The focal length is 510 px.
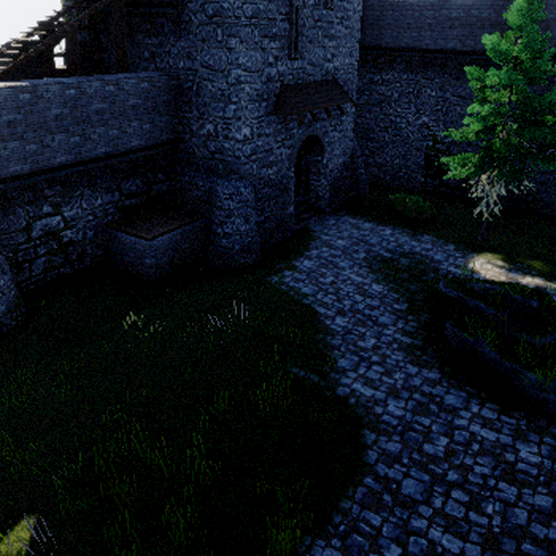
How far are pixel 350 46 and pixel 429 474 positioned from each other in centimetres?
1939

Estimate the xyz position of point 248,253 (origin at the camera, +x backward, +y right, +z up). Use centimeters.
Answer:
(-1915, -109, 106)

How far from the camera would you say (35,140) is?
583 inches

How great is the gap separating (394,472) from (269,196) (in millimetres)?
12302

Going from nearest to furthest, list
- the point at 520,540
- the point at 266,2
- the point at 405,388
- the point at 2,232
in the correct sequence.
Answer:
the point at 520,540
the point at 405,388
the point at 2,232
the point at 266,2

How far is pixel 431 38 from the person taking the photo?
83.4 ft

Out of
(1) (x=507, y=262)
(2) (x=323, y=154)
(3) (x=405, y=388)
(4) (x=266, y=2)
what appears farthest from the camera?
(2) (x=323, y=154)

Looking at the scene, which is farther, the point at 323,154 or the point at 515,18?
the point at 323,154

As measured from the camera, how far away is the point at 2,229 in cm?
1545

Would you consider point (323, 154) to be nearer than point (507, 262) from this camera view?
No

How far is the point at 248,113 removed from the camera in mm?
17967

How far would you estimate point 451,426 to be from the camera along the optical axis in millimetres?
11702

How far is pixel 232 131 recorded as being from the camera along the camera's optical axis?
1819 cm

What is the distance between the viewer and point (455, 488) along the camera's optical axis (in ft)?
33.9

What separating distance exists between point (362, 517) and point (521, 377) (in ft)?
17.1

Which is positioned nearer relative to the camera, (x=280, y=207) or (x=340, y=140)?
(x=280, y=207)

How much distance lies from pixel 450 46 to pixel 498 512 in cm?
2297

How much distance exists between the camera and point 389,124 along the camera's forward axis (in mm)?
29089

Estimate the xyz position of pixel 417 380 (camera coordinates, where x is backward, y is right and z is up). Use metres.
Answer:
(-13.17, 3.46, -2.41)

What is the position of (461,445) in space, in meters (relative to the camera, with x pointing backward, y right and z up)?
(-11.20, 3.81, -3.33)

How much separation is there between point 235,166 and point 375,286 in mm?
6767

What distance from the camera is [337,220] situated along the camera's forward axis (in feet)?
78.7

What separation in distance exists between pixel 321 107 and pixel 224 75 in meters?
5.18
